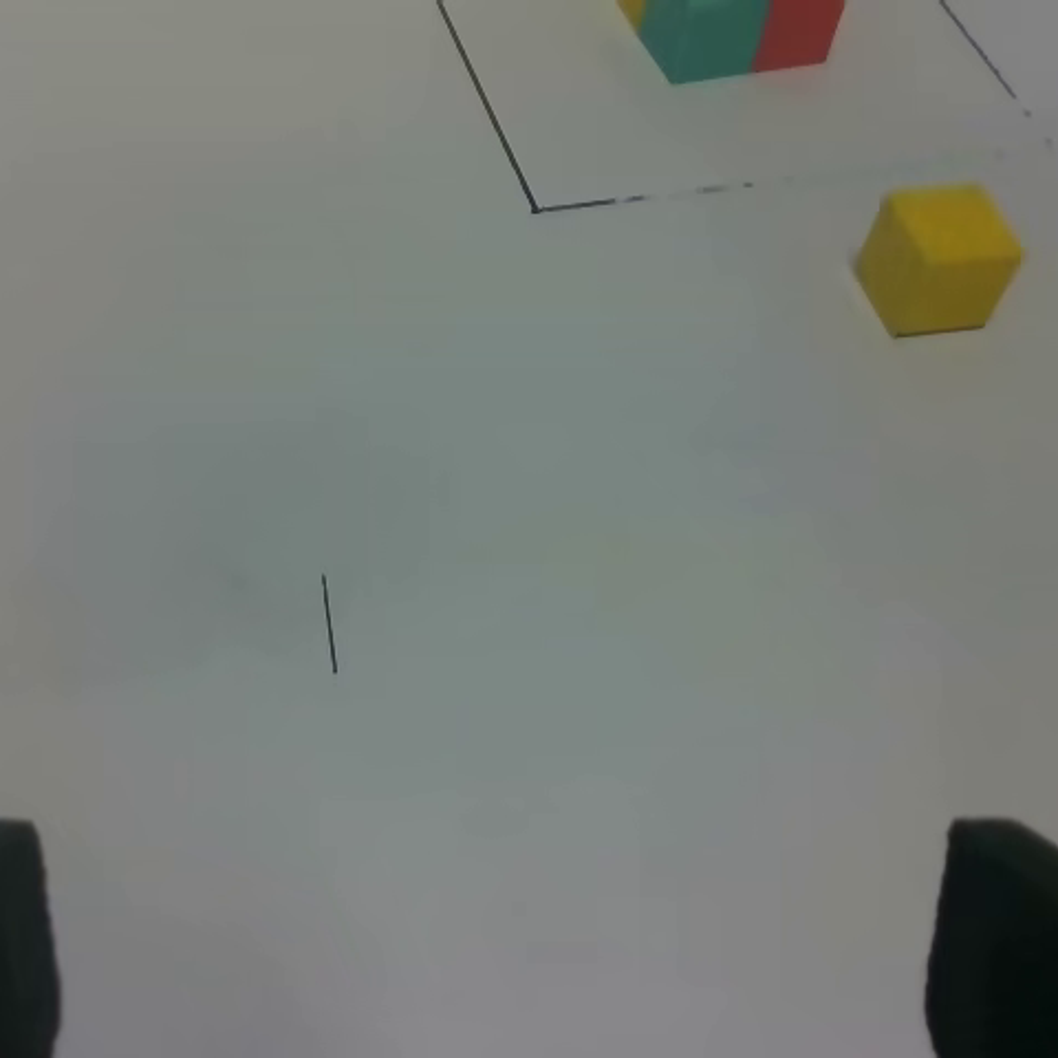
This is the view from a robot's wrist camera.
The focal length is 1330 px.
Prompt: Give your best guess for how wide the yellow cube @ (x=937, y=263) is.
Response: 6.1 centimetres

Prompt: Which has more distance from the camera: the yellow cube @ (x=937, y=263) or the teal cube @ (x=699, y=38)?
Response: The teal cube

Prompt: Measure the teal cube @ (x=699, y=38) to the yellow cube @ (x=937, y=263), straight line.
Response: 16.6 centimetres

